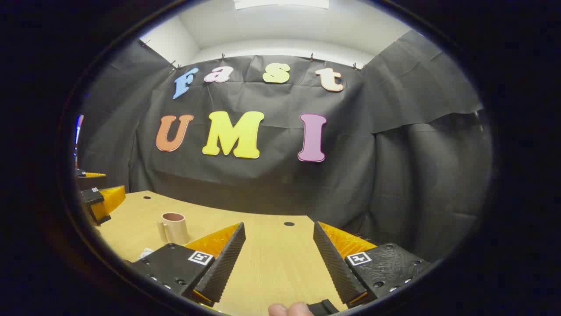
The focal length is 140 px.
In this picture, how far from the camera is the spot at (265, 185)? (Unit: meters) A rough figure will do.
Maybe 0.74 meters.
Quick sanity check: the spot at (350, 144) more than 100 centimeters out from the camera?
No.
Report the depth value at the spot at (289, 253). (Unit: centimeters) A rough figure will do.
36 centimeters.
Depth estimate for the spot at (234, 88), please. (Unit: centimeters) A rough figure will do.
83 centimeters, roughly.
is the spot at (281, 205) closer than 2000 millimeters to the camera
Yes.
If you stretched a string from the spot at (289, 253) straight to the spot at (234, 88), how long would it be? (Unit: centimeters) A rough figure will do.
110 centimeters
